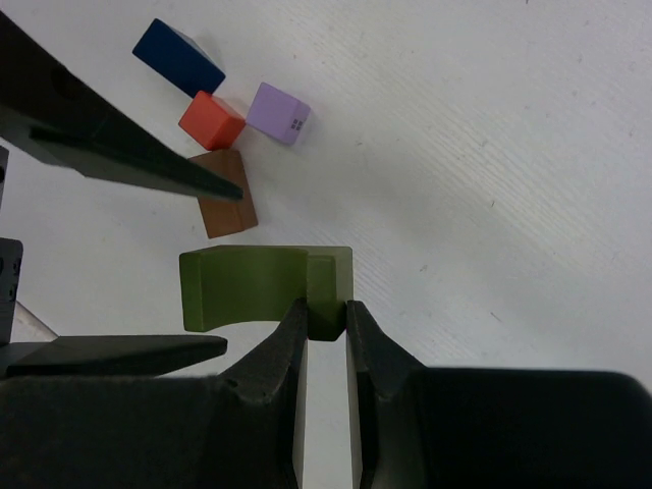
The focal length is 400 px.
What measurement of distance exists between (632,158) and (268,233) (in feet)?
0.813

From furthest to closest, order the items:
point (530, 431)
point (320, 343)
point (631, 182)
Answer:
point (320, 343), point (631, 182), point (530, 431)

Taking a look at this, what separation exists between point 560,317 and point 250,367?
26.2 cm

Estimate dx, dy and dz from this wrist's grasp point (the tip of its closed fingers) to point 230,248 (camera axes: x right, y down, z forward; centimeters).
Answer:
(-4.1, -1.9, 1.6)

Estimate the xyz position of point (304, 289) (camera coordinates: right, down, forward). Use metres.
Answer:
(-0.012, 0.015, 0.154)

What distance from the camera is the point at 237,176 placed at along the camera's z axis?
0.949ft

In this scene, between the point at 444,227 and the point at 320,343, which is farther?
the point at 320,343

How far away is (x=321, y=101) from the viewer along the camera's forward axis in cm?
27.8

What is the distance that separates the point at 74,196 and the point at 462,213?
1.024ft

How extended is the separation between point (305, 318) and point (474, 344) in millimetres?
209

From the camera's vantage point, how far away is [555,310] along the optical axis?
0.276m

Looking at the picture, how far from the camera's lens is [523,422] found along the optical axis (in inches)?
1.27

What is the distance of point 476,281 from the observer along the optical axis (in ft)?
0.930

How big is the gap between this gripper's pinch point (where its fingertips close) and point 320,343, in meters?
0.177

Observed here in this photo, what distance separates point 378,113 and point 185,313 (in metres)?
0.187

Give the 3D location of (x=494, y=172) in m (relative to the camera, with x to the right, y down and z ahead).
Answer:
(0.107, -0.052, 0.266)

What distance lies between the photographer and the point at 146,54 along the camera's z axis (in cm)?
26.9

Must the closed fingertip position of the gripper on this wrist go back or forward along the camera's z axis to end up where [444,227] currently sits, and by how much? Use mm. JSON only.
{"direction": "forward", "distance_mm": 131}

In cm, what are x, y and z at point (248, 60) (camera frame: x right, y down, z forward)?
(-6.1, -13.4, 28.1)

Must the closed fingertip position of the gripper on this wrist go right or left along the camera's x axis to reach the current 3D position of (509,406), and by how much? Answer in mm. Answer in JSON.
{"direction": "right", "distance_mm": 16}

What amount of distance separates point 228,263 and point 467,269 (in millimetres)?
185

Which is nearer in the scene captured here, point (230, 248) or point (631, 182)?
point (230, 248)

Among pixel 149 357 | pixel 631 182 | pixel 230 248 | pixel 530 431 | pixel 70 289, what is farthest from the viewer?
pixel 70 289

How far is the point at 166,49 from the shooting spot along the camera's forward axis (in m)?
0.270

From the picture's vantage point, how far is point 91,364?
0.123 metres

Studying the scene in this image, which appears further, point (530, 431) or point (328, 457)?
point (328, 457)

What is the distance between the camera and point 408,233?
0.286m
